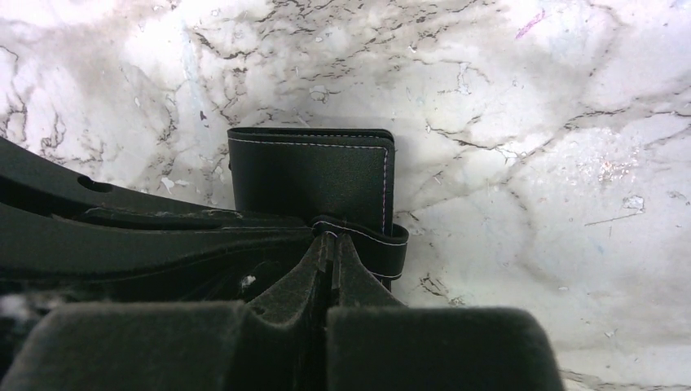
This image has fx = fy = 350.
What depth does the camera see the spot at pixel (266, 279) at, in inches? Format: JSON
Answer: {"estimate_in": 5.3}
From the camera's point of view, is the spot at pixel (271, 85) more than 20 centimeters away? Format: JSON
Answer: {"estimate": false}
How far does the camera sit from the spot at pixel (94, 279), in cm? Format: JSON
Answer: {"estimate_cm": 8.0}
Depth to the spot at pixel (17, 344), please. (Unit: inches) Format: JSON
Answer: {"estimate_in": 3.0}
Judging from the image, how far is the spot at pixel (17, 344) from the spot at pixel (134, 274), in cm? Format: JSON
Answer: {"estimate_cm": 2.5}
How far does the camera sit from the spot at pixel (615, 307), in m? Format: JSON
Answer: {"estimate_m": 0.146}
